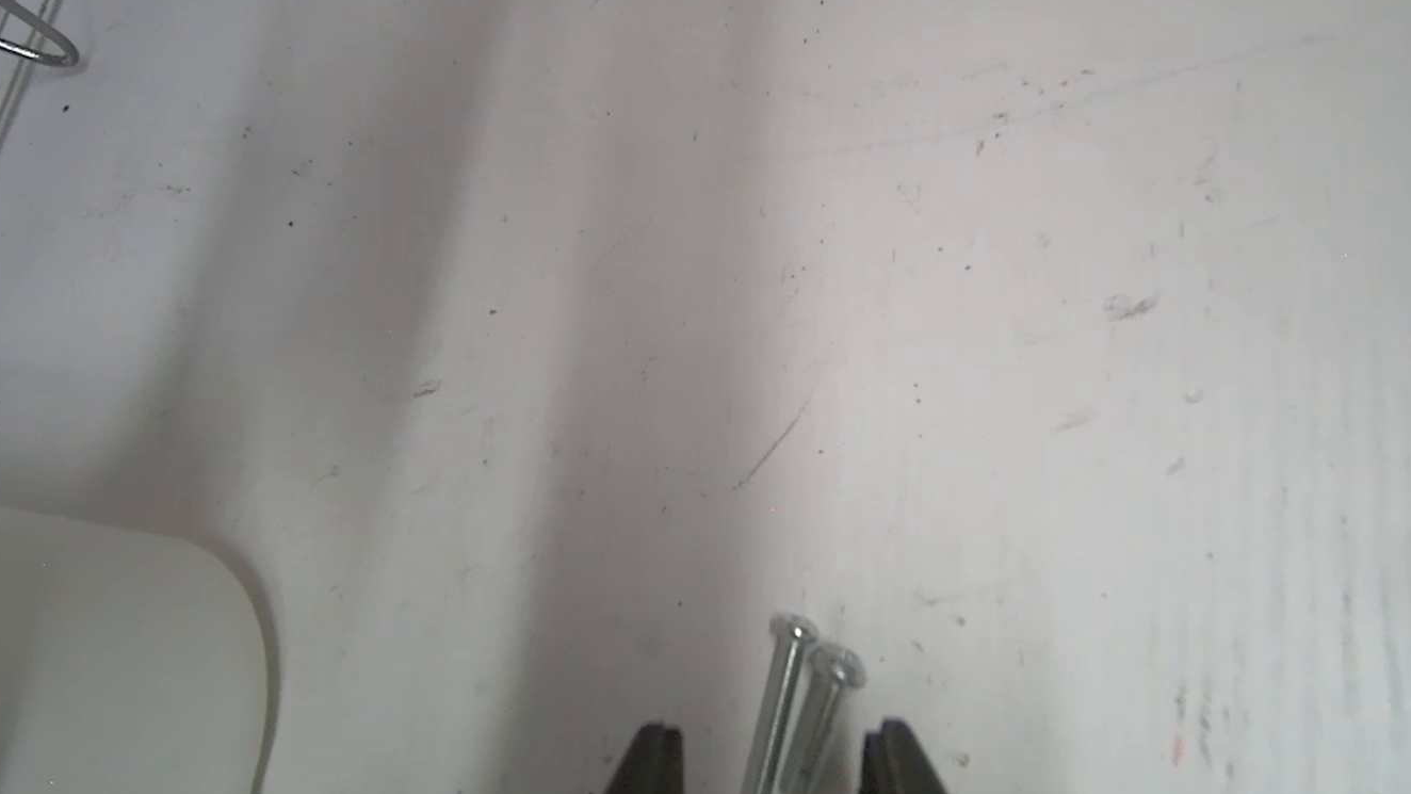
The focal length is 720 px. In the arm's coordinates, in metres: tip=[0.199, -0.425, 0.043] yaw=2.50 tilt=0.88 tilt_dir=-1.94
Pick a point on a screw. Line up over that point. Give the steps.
Screw: at (796, 633)
Spot straight below the gripper: (834, 719)
Error right in the image: about -0.005 m
Error up in the image: about 0.014 m
Image right, in the arm's axes = (cos(yaw), sin(yaw)) = (cos(2.50), sin(2.50)) = (-0.801, 0.598)
Image up, in the arm's axes = (-sin(yaw), cos(yaw)) = (-0.598, -0.801)
Move = error right * image right + error up * image up = -0.005 * (-0.801, 0.598) + 0.014 * (-0.598, -0.801) = (-0.004, -0.014) m
Target = tip + move = (0.199, -0.425) + (-0.004, -0.014) = (0.195, -0.439) m
Distance to move = sqrt((-0.004)^2 + (-0.014)^2) = 0.015 m
Already lined up (within 0.02 m)? 0.015 < 0.02, so yes
